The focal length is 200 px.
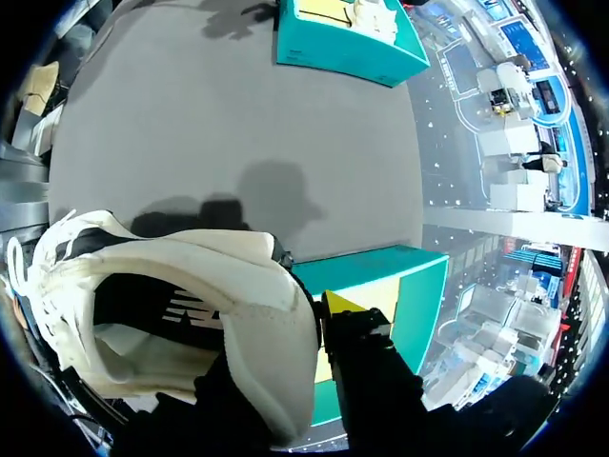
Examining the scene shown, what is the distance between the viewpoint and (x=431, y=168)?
0.451m

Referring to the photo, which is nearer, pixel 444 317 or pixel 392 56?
pixel 392 56

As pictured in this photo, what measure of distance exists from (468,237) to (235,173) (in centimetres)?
74.9

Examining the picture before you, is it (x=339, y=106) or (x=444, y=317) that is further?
(x=444, y=317)

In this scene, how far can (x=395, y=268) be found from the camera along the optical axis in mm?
292

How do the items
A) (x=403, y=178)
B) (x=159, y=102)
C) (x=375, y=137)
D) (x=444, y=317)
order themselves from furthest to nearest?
(x=444, y=317) > (x=403, y=178) > (x=375, y=137) > (x=159, y=102)

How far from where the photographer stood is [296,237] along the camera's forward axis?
0.367 m

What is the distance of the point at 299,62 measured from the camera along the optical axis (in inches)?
12.03

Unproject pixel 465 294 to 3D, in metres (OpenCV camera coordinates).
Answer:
(0.653, 0.281, 0.598)

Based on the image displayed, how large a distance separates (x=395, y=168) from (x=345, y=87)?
0.708 feet

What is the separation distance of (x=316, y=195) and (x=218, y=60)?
352 millimetres

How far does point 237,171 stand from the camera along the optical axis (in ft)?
1.057

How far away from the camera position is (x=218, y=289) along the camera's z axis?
0.066 m

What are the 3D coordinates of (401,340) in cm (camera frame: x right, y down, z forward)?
(25.2, 29.7, 42.7)

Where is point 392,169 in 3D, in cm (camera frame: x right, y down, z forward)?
(19.7, -13.1, 41.2)

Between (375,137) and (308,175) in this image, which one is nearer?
(308,175)

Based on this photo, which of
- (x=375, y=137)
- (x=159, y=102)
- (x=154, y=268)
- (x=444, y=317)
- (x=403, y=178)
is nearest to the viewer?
(x=154, y=268)

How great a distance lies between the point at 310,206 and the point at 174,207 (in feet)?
0.803

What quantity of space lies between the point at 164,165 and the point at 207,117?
0.374 feet

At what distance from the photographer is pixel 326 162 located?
366mm

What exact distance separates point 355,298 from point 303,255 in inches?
6.28

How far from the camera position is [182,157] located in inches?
11.38

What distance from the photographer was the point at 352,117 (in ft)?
1.212
